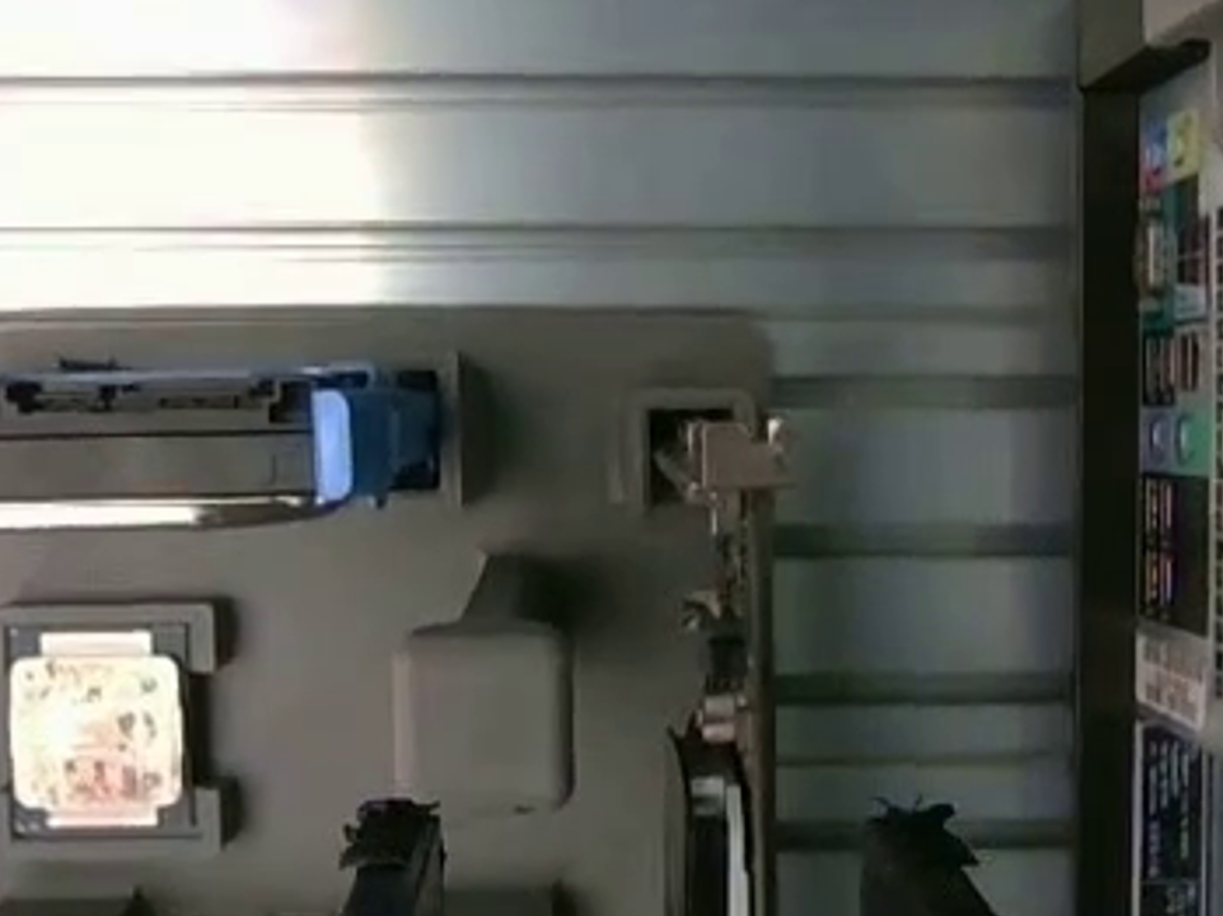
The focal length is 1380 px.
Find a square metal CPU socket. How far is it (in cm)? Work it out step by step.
Position in the image: (103, 676)
Opposite edges: (111, 606), (111, 837)
Apparent size = 837 − 606 = 231 px
True size ≈ 5.9 cm
Depth = focal length × true size / apparent size = 1380 × 5.9 / 231 = 35.2 cm
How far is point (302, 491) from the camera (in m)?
0.211
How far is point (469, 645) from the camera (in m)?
0.222
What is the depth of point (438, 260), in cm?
36.5
